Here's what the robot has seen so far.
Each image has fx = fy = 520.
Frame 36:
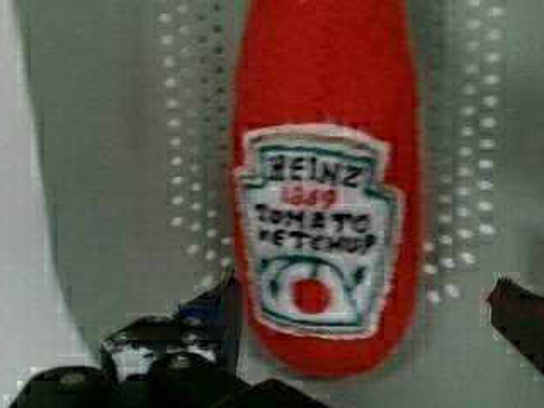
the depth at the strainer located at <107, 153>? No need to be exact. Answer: From the viewpoint of this photo, the strainer located at <107, 153> is 18cm away.
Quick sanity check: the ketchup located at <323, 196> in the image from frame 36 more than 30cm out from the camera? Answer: No.
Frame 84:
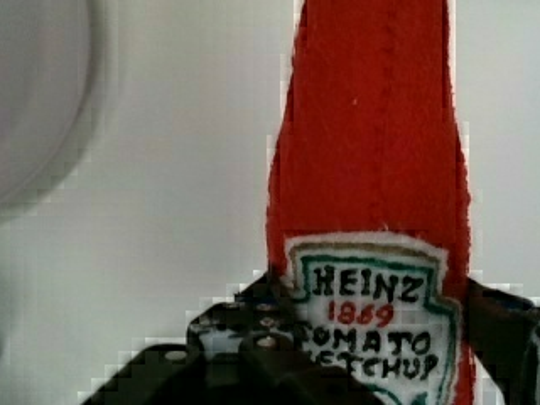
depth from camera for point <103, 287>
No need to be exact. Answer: From where the picture was taken, point <103, 287> is about 29cm away.
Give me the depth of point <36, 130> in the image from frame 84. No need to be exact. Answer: In camera coordinates, point <36, 130> in the image from frame 84 has a depth of 29cm.
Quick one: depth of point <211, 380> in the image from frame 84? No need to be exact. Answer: The scene depth at point <211, 380> in the image from frame 84 is 10cm.
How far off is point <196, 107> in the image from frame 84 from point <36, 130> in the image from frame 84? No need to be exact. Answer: Between point <36, 130> in the image from frame 84 and point <196, 107> in the image from frame 84, the distance is 9cm.
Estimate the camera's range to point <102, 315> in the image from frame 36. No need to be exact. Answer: The estimated depth of point <102, 315> in the image from frame 36 from the camera is 18cm.
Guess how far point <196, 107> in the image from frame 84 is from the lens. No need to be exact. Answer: In camera coordinates, point <196, 107> in the image from frame 84 has a depth of 30cm.
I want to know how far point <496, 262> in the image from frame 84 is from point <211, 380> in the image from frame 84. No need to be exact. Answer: In the real scene, point <496, 262> in the image from frame 84 and point <211, 380> in the image from frame 84 are separated by 22cm, point to point.
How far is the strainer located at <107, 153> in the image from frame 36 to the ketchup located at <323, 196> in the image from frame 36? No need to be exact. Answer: A string stretched from the strainer located at <107, 153> in the image from frame 36 to the ketchup located at <323, 196> in the image from frame 36 would measure 8cm.
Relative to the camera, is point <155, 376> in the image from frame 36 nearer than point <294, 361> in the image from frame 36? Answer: Yes.
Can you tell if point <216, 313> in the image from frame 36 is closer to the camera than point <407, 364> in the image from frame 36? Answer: Yes.
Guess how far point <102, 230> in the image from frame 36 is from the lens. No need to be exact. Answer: Seen from the camera, point <102, 230> in the image from frame 36 lies at a depth of 19cm.
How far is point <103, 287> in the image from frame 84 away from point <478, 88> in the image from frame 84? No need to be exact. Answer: The vector from point <103, 287> in the image from frame 84 to point <478, 88> in the image from frame 84 has a length of 25cm.
